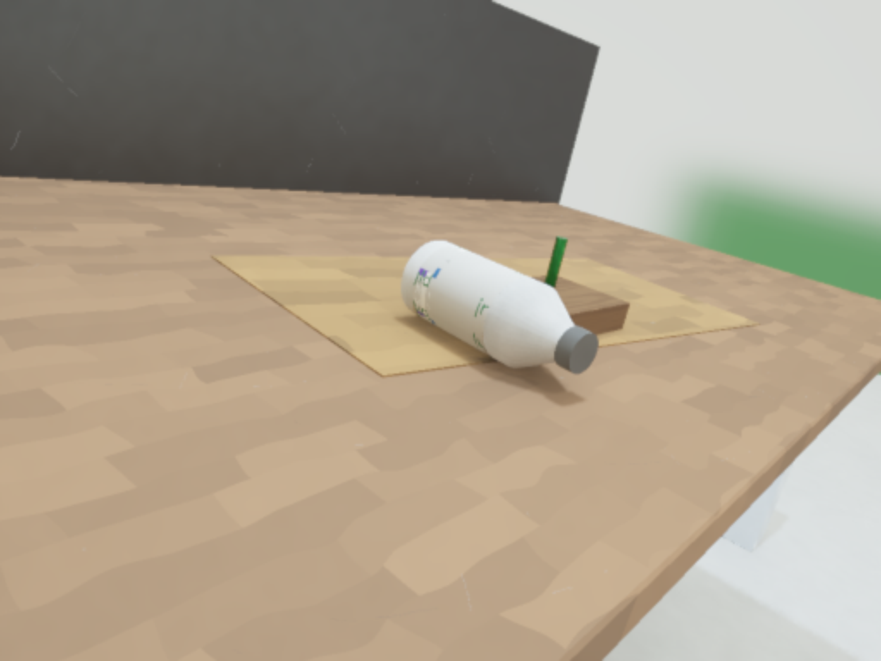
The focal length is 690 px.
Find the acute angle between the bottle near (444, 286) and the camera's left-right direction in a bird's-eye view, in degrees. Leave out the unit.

49

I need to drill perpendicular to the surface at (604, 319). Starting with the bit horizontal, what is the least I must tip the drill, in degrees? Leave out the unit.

0

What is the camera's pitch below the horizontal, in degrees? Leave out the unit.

18

